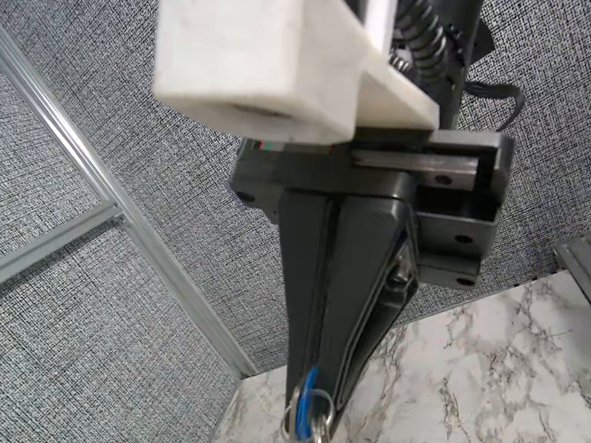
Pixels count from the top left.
Question: What's the distance to pixel (333,77) from the camera position in centimetres?
Answer: 7.3 cm

Question: What's the distance to pixel (66,1) from the camera position in centimetres?
Answer: 72.2 cm

Question: What's the distance to pixel (320,242) from the camera position in centimetres?
Answer: 13.1 cm

Question: What's the distance to pixel (510,432) from the camera position in centimetres?
Answer: 40.5 cm

Question: What's the distance to pixel (493,327) from the camera position in centimetres?
Answer: 55.9 cm

Question: What's the distance to pixel (390,402) from the camera position in centimetres?
Answer: 54.8 cm

Question: Does pixel (246,66) lie beyond 10 cm of the camera? Answer yes or no.
Answer: no

